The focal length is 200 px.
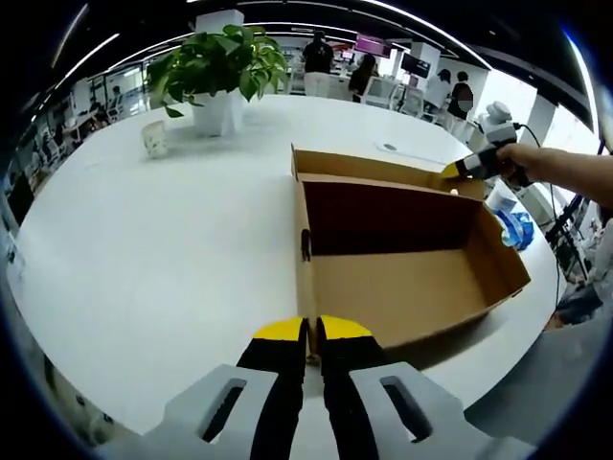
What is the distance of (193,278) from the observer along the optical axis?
201 millimetres

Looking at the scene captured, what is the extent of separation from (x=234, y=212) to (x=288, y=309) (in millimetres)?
161

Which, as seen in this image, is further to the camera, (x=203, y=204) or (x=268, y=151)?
(x=268, y=151)

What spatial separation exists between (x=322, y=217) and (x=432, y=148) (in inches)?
25.93

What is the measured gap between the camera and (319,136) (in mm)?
499

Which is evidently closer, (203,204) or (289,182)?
(203,204)

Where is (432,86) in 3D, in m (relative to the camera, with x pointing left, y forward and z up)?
(-1.923, 2.254, 2.287)

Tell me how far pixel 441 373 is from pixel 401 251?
167 millimetres

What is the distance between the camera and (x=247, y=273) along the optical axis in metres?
0.218

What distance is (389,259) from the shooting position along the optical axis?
0.764 ft

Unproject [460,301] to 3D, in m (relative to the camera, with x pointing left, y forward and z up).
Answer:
(-0.190, 0.199, -0.095)

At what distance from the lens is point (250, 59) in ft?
1.088

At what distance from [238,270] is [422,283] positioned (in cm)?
22.1

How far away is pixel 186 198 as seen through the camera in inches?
11.22

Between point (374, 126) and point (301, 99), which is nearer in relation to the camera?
point (374, 126)

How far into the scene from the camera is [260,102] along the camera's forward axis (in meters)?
0.725

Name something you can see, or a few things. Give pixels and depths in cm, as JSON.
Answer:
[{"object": "shoe box", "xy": [402, 278], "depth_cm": 21.8}, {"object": "white table", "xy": [171, 240], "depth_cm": 23.0}]

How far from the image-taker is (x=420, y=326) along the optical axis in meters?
0.176
